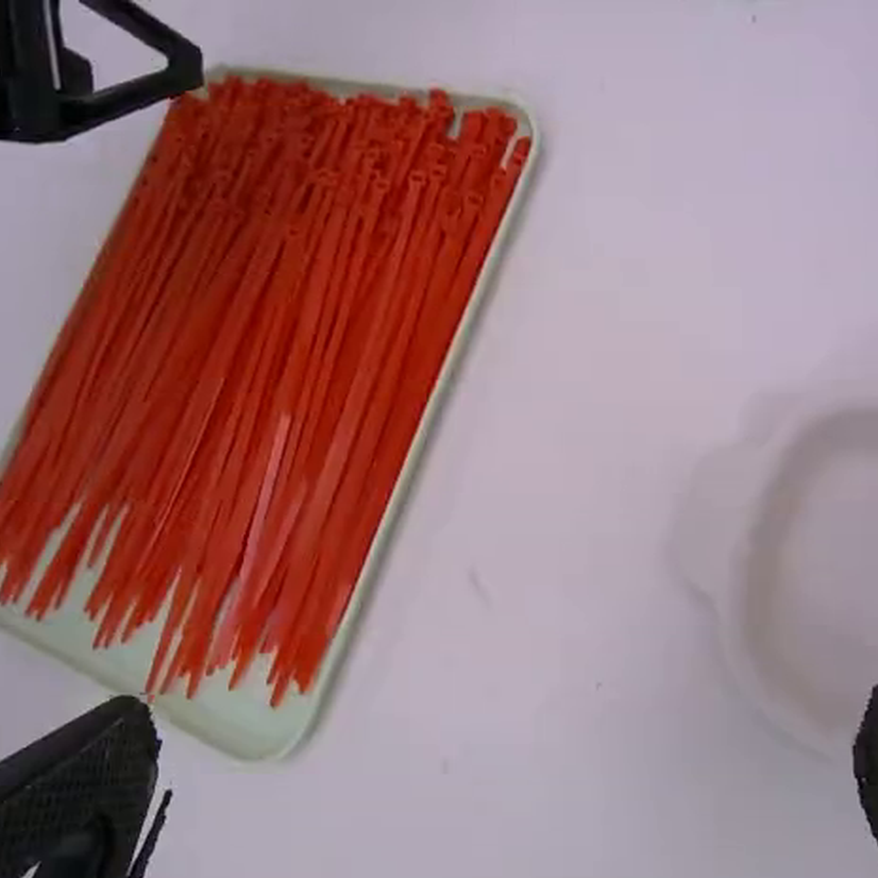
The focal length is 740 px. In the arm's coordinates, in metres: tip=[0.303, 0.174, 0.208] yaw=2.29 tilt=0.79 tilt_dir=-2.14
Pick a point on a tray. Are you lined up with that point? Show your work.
Tray: at (257, 737)
Spot straight below the gripper: (669, 701)
Error right in the image ≈ -0.200 m
Error up in the image ≈ -0.015 m
Image right, in the arm's axes = (cos(yaw), sin(yaw)) = (cos(2.29), sin(2.29)) = (-0.659, 0.752)
Image up, in the arm's axes = (-sin(yaw), cos(yaw)) = (-0.752, -0.659)
Move = error right × image right + error up × image up = -0.200 × (-0.659, 0.752) + (-0.015) × (-0.752, -0.659) = (0.143, -0.141) m
Target = tip + move = (0.303, 0.174) + (0.143, -0.141) = (0.446, 0.033) m
Distance to move = √(0.143² + (-0.141)²) = 0.201 m
Lined up (within 0.02 m)? 0.201 ≥ 0.02, so no
